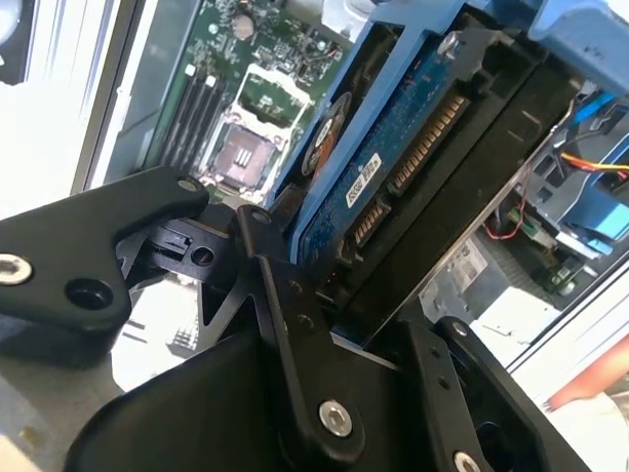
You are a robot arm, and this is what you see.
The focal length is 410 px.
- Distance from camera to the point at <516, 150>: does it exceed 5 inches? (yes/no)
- no
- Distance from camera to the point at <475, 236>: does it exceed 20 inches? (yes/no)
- no
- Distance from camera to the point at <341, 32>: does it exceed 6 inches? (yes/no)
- yes
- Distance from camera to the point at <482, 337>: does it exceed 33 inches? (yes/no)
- no
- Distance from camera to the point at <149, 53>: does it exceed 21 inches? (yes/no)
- no
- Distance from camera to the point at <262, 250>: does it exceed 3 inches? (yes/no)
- yes
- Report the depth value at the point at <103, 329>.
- That's 2.4 inches.
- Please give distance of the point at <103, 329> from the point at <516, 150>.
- Around 3.2 inches, point to point.
